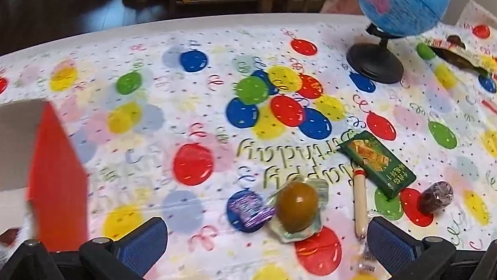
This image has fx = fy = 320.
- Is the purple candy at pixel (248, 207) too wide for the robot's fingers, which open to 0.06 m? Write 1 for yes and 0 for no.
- 0
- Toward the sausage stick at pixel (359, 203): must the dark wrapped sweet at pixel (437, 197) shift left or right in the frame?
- left
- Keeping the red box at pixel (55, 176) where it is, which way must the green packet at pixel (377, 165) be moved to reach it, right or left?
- left
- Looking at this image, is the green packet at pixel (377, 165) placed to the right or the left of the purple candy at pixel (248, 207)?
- right
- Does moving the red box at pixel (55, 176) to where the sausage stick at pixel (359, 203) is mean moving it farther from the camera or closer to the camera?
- farther
